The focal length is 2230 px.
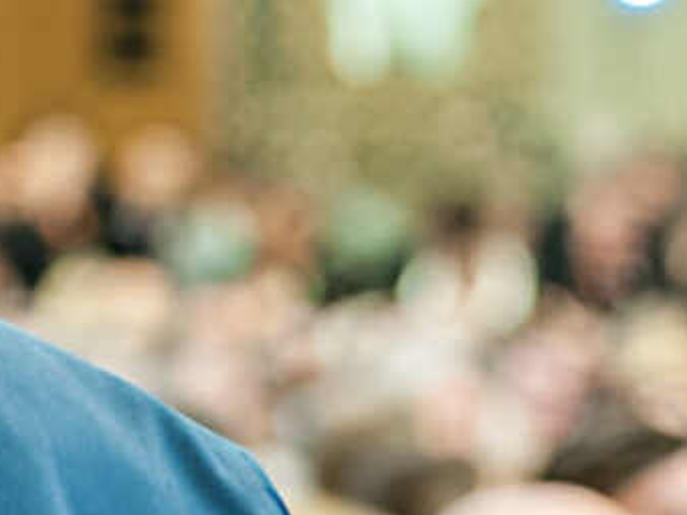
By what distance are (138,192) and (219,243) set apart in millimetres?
1046

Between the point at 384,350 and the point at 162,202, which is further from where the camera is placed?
the point at 162,202

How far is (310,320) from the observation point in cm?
949

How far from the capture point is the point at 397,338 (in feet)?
27.5

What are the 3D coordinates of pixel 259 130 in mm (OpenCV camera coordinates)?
(-663, -1003, 17583)

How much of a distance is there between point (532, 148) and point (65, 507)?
53.4ft

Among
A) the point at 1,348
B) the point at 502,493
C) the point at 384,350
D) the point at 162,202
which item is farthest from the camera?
the point at 162,202

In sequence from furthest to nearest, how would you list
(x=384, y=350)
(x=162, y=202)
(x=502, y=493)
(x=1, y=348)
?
(x=162, y=202) > (x=384, y=350) > (x=502, y=493) > (x=1, y=348)

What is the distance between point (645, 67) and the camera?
17.4 metres

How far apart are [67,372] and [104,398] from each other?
0.08 ft

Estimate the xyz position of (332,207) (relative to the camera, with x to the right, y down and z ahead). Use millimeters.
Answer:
(-87, -387, 17119)

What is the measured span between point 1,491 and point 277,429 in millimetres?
5893

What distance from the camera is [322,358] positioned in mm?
8457

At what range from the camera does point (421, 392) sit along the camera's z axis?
21.0 ft

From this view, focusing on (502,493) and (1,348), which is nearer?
(1,348)

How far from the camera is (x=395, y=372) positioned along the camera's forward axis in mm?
6828

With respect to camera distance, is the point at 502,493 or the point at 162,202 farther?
the point at 162,202

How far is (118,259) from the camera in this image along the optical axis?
1032 centimetres

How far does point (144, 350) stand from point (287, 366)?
0.82 m

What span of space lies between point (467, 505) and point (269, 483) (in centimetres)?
260

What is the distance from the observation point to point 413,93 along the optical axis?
17.7m

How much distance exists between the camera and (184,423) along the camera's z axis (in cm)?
123

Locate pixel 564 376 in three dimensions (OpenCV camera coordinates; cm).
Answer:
(78, 42, 791)
